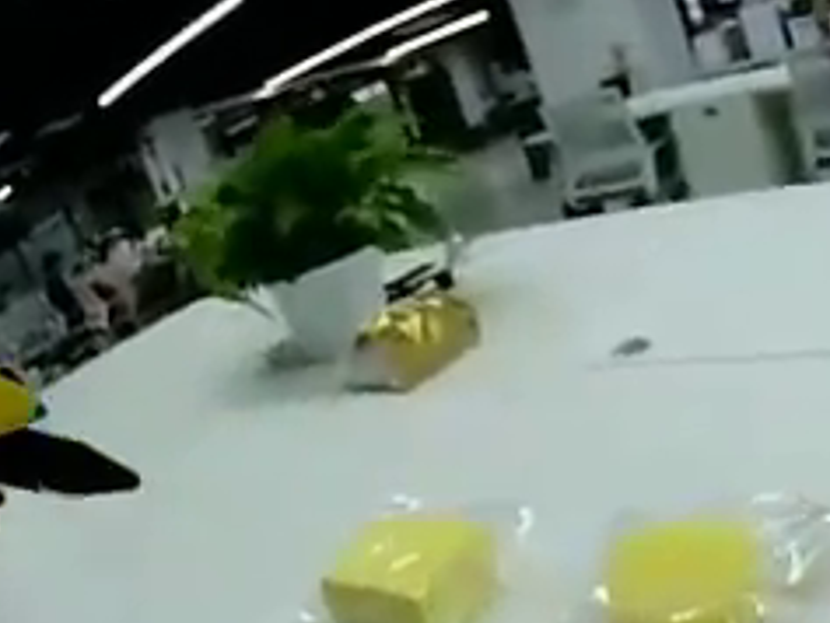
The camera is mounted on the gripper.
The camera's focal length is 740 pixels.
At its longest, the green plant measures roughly 368 millimetres.
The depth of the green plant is 897 millimetres.
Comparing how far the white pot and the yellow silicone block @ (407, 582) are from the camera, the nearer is the yellow silicone block.
